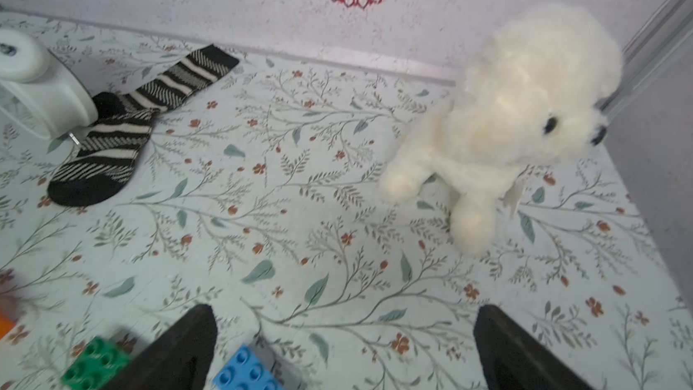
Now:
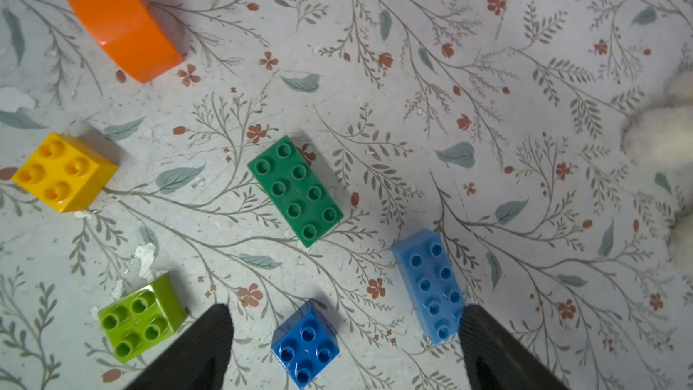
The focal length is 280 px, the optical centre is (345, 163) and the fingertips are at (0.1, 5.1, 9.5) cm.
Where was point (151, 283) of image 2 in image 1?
out of view
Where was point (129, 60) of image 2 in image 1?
out of view
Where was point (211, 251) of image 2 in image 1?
out of view
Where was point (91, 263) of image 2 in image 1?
out of view
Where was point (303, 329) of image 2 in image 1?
out of view
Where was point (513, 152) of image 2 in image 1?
[303, 247]
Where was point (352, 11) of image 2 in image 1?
[155, 222]
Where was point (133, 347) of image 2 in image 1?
out of view
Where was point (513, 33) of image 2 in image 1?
[276, 177]
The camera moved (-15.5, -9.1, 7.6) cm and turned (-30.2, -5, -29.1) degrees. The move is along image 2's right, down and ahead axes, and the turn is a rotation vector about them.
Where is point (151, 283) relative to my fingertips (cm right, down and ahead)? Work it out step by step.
In image 1: out of view, so can't triangulate
Depth by eye ≈ 16.6 cm
Right of the camera ≈ -11.5 cm
Down from the camera ≈ 6.7 cm
From the fingertips = (right, down, depth) - fingertips = (-11.5, 6.7, 16.6) - (0.1, 5.1, 9.5) = (-11.6, 1.6, 7.1) cm
Would closing now pinch that exact spot? no
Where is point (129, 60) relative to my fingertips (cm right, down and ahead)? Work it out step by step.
In image 1: out of view, so can't triangulate
Depth by eye ≈ 17.1 cm
Right of the camera ≈ -13.2 cm
Down from the camera ≈ -5.8 cm
From the fingertips = (right, down, depth) - fingertips = (-13.2, -5.8, 17.1) - (0.1, 5.1, 9.5) = (-13.3, -10.9, 7.6) cm
Would closing now pinch that exact spot? no
